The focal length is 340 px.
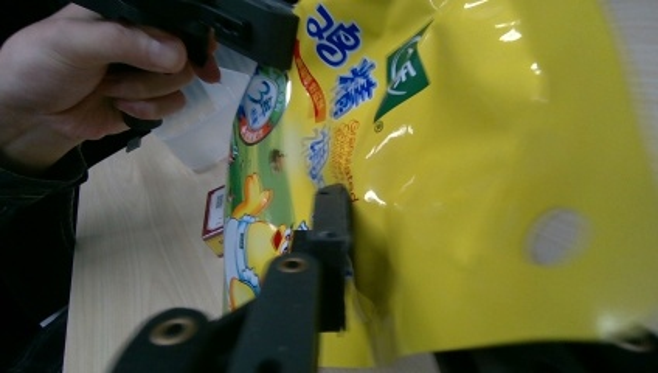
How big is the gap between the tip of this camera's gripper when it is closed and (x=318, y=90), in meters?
0.056

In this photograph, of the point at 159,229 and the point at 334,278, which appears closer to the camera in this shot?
the point at 334,278

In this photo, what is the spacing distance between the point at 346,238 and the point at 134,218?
34.1 cm

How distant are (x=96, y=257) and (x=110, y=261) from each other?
0.088 feet

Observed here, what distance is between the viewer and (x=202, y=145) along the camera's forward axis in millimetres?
350

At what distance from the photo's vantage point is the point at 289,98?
0.517 feet

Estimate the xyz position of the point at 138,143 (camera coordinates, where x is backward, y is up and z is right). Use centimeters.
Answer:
(-53.0, 6.7, -29.9)

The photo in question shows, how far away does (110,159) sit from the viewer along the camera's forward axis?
52.3 cm

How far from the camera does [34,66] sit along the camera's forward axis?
0.175 metres

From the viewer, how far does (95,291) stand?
276 millimetres

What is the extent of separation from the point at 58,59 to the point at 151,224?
18.6 centimetres

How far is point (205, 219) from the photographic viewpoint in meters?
0.257

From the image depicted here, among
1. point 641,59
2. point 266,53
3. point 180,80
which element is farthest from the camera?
point 641,59

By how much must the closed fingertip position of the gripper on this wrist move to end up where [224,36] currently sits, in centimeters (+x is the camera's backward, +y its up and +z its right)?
(-4.3, 7.6, -5.7)

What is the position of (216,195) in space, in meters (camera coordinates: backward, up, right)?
(-0.278, -0.007, -0.092)

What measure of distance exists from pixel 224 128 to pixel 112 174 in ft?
0.737

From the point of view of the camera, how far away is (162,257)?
27.9 cm

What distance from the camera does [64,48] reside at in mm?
170

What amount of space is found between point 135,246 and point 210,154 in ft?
0.378

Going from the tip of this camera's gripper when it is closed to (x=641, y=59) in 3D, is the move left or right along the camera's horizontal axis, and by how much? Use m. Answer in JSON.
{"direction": "right", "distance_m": 0.237}

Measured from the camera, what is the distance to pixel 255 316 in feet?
0.182

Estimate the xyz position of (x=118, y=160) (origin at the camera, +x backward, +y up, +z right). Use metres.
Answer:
(-0.501, 0.038, -0.313)

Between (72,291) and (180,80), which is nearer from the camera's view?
(180,80)

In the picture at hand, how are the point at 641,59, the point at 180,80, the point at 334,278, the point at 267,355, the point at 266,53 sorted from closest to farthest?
the point at 267,355
the point at 334,278
the point at 266,53
the point at 180,80
the point at 641,59

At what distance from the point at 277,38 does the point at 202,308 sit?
17.6cm

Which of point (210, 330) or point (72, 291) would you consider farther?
point (72, 291)

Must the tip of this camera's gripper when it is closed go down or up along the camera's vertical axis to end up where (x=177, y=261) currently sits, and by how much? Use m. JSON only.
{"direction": "down", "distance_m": 0.053}
